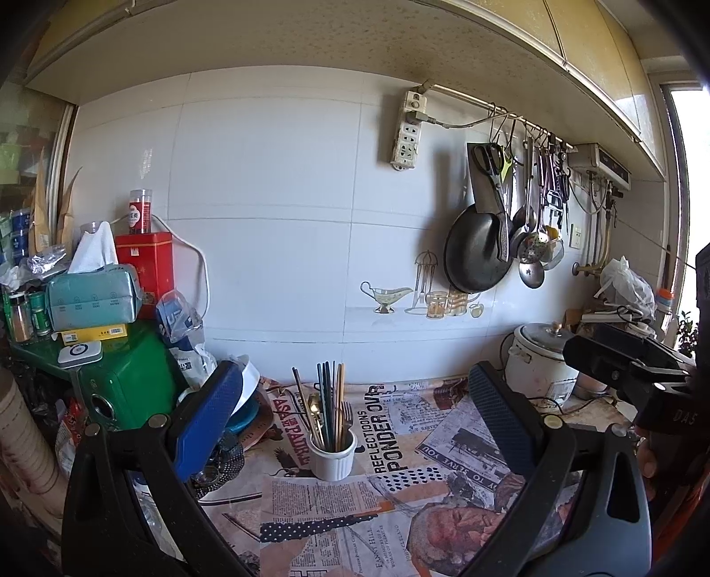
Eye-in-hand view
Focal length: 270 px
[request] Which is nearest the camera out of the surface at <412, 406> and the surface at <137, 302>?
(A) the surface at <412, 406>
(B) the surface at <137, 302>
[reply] B
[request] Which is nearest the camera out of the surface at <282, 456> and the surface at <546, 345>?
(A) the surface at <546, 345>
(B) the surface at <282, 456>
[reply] B
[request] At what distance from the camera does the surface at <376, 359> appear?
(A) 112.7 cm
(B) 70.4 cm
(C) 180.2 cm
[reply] B
